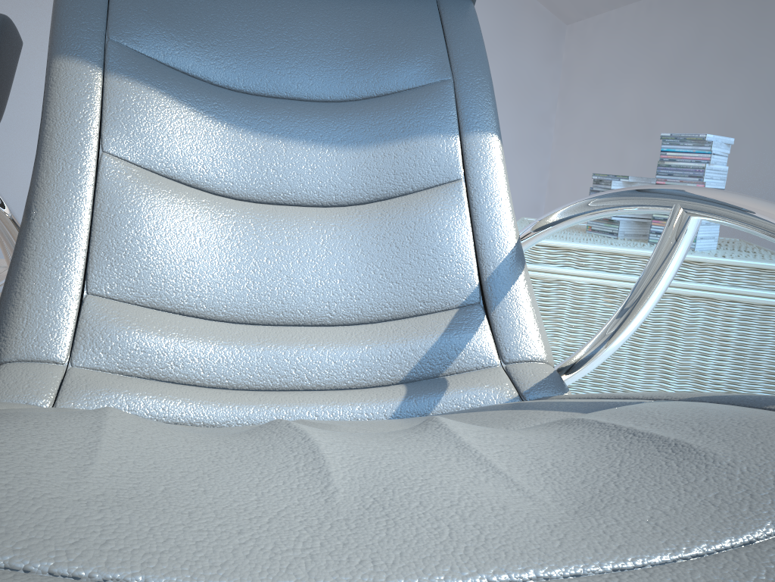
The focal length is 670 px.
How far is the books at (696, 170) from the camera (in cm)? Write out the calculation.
Opposite edges: (713, 134), (695, 250)
Real size ≈ 31.2 cm
Size in the image = √((713 − 695)² + (250 − 134)²) = 117 px
Distance = focal length × real size / size in the image = 670 × 31.2 / 117 = 178.7 cm
